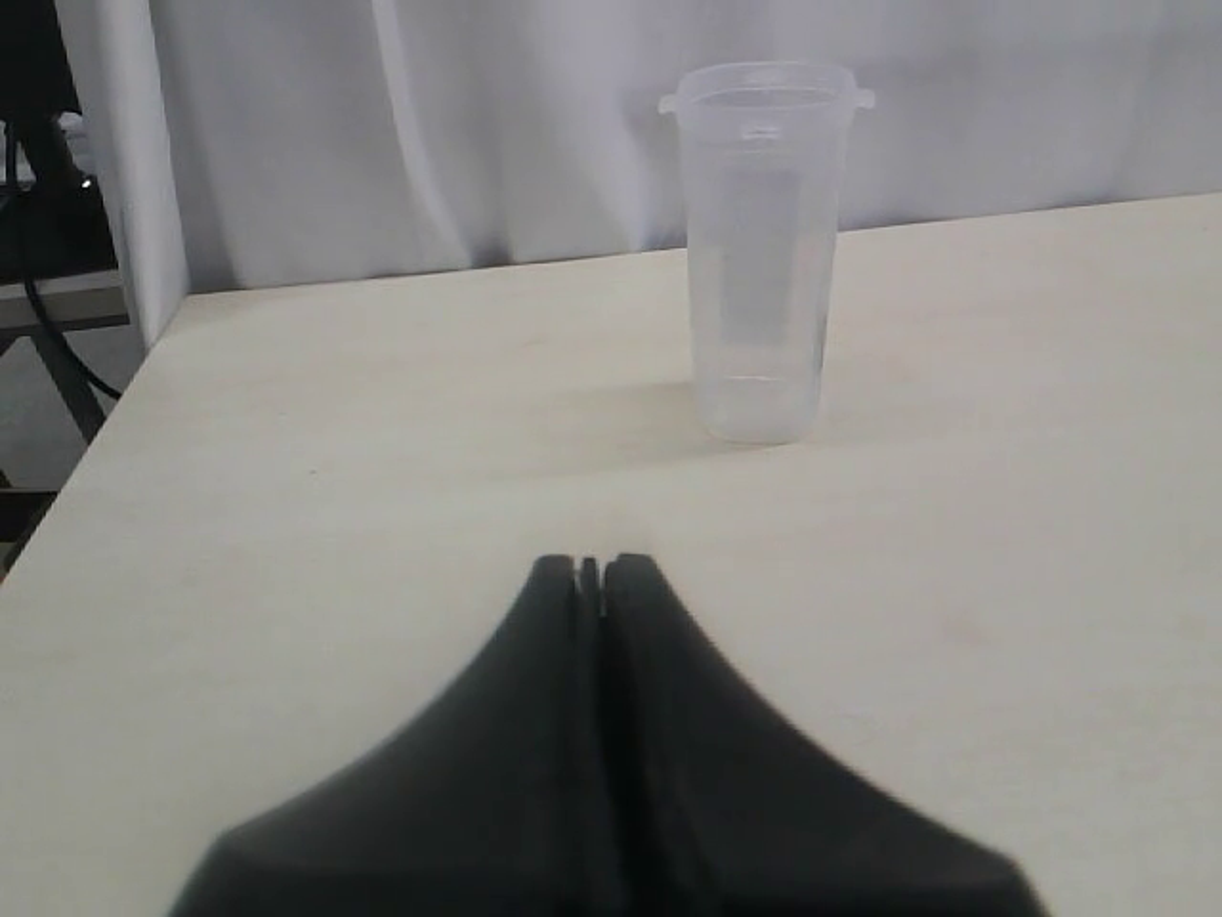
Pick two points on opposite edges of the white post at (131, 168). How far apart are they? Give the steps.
Real span ≈ 4.6 cm
Endpoints: (97, 176), (171, 159)
Apparent span = √((171 - 97)² + (176 - 159)²) = 76 px
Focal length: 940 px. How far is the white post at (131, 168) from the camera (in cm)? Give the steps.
Distance from the camera = focal length · real span / apparent span = 940 · 4.6 / 76 = 56.9 cm
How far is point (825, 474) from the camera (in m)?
0.445
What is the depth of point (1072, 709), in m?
0.326
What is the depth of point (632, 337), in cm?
57.3
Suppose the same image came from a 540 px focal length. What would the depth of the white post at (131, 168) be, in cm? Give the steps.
Distance from the camera = focal length · real span / apparent span = 540 · 4.6 / 76 = 32.7 cm
